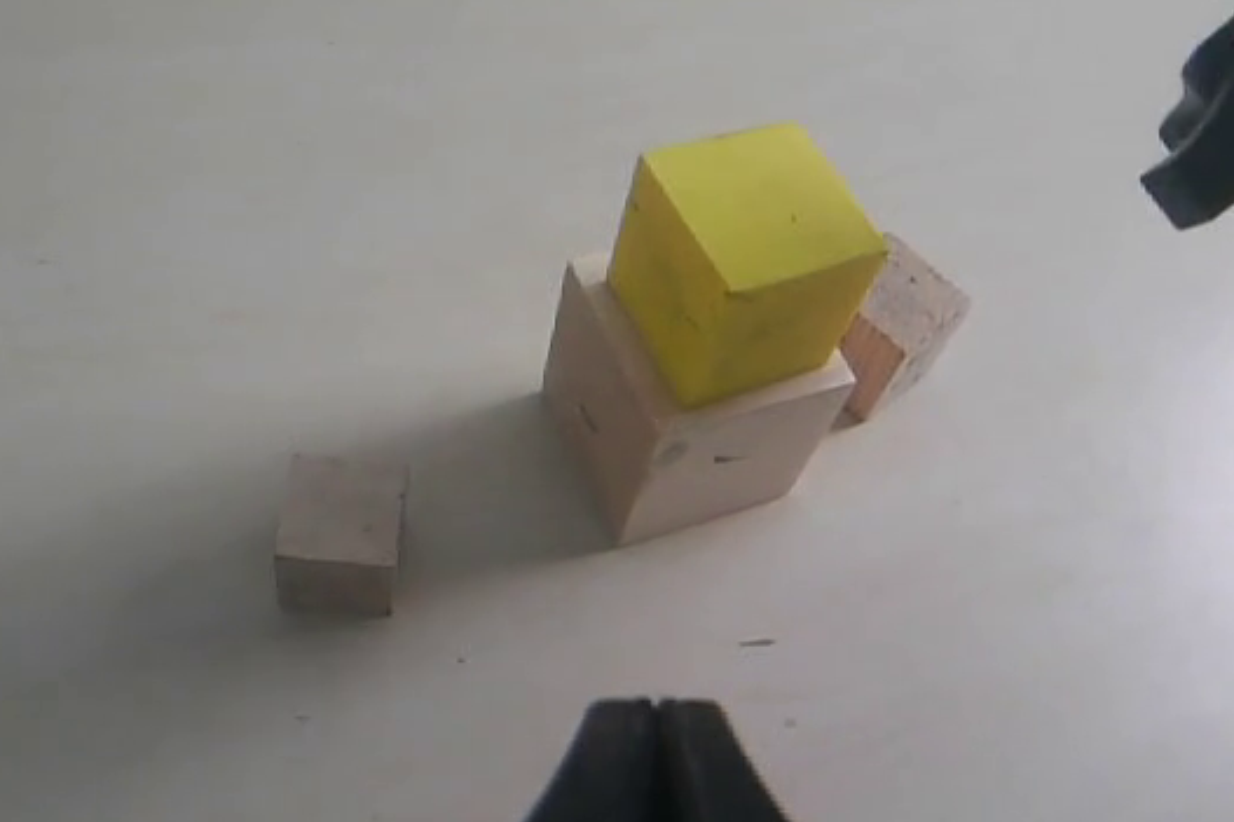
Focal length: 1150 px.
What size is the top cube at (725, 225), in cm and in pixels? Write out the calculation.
Real span ≈ 8.6 cm
Endpoints: (679, 145), (808, 368)
Span in pixels = √((808 − 679)² + (368 − 145)²) = 258 px
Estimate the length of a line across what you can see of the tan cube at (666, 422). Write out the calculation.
Real span ≈ 10.6 cm
Endpoints: (547, 372), (797, 477)
Span in pixels = √((797 − 547)² + (477 − 372)²) = 271 px
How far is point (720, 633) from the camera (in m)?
0.430
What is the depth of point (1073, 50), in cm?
68.0
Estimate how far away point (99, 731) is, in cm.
36.8
